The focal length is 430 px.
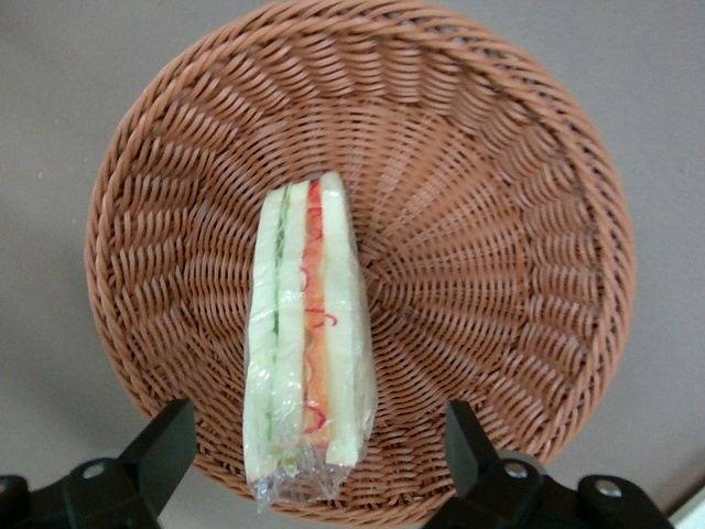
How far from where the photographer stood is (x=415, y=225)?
0.253 meters

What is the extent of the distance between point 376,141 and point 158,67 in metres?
0.144

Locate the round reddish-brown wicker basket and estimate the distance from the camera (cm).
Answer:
[518,198], 24.4 cm

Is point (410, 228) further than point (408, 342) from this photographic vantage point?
No

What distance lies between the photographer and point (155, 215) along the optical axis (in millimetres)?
254

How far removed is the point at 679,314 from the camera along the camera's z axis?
0.867ft

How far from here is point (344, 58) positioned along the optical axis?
21.5 centimetres

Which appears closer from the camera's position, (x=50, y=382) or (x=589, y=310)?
(x=589, y=310)

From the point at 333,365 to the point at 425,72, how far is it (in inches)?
5.84

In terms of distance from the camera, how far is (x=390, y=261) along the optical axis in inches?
10.25

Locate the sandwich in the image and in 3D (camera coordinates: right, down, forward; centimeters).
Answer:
(306, 336), at (-2.2, 3.0, 19.1)

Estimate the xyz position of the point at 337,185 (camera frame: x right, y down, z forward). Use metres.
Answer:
(-0.010, -0.046, 0.232)

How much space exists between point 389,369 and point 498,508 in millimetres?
193

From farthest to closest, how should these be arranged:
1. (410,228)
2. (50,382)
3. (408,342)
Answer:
1. (50,382)
2. (408,342)
3. (410,228)

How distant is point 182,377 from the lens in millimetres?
276

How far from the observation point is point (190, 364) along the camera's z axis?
0.928 feet

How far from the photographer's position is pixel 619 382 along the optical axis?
0.279 metres

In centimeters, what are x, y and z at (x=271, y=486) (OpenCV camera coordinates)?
(-3.3, 8.6, 16.9)
